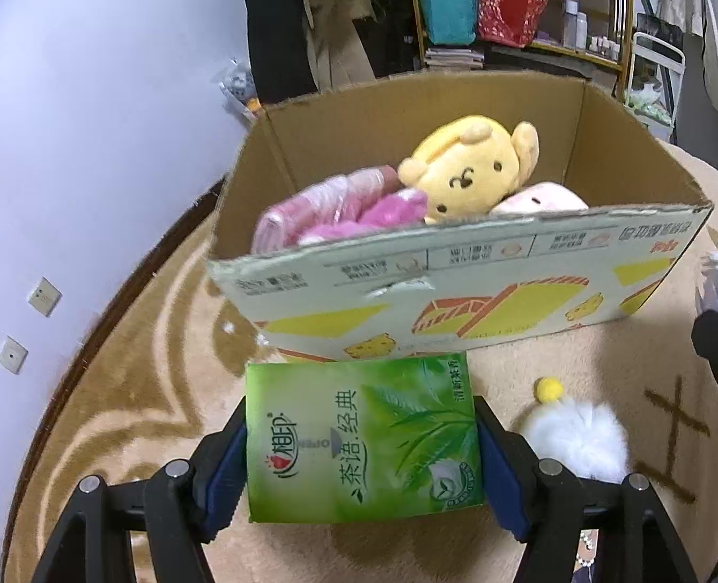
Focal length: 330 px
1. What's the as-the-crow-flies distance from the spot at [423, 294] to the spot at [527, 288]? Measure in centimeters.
5.1 cm.
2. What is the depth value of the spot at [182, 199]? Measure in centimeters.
99.1 cm.
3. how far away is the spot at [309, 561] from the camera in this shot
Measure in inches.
5.1 in.
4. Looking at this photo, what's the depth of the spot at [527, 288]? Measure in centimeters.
14.0 cm.
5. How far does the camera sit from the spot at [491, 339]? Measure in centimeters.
18.5 cm.
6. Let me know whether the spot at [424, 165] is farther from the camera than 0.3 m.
No.
